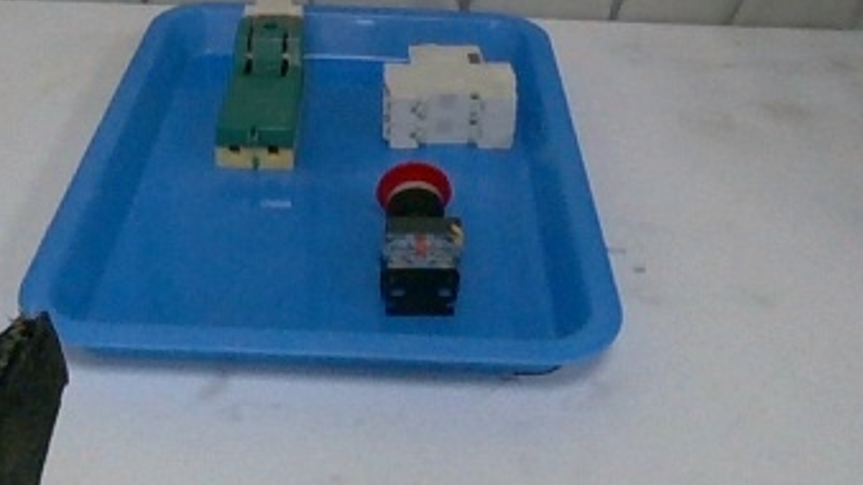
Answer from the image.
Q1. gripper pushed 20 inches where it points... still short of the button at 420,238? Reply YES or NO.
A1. NO

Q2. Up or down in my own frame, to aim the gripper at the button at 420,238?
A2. down

